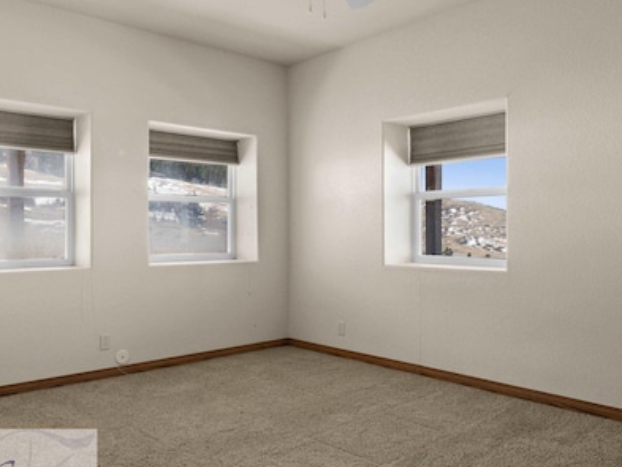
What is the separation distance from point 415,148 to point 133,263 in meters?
2.40

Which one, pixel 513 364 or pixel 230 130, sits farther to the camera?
pixel 230 130

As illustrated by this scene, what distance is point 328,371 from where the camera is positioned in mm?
4617

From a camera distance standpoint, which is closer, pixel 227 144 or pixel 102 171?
pixel 102 171

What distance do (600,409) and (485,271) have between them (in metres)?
1.10

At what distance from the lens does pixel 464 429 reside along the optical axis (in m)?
3.26

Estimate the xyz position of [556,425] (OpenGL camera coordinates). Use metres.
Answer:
(1.36, -1.06, -3.35)

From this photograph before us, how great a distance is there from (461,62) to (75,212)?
9.88 ft

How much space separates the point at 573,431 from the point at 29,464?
2727 millimetres

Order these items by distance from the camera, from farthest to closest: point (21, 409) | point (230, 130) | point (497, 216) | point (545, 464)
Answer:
point (230, 130)
point (497, 216)
point (21, 409)
point (545, 464)

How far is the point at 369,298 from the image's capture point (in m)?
4.93

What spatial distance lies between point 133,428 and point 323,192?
8.79 ft

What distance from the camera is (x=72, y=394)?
156 inches

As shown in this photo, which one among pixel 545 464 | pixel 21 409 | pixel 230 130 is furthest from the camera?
pixel 230 130

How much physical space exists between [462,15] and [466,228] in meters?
1.53

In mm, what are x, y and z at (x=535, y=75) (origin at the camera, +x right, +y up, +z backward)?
(1416, 996, -3852)

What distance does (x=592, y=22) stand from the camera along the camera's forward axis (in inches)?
141

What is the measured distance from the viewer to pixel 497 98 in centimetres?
407

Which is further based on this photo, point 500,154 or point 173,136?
point 173,136

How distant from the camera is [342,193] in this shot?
5127 millimetres

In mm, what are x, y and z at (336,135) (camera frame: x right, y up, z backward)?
(215, 831, -5174)

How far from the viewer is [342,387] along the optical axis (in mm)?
4152

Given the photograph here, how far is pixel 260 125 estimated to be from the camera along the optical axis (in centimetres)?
544
